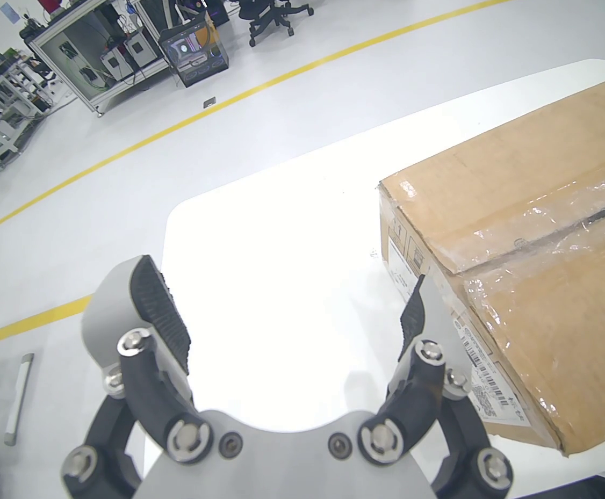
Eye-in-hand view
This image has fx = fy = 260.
i need the depth for the spot at column 157, row 78
Report lengths in metres.
Answer: 2.74
Which of the spot at column 174, row 254 and the spot at column 152, row 22 is at the greater distance from the camera?
Answer: spot at column 152, row 22
From the camera's point of view, which is nearer: the spot at column 301, row 16 or the spot at column 272, row 304?
Answer: spot at column 272, row 304
how far is it the spot at column 174, row 254 to the spot at column 301, row 16
Report lengths in metres.
Answer: 3.07
Pick the farther one: the spot at column 501, row 167 or the spot at column 132, row 155.
Answer: spot at column 132, row 155
Based on this photo, what's the distance between the spot at column 501, row 167 and the spot at column 132, row 155, in metres?
Answer: 2.50
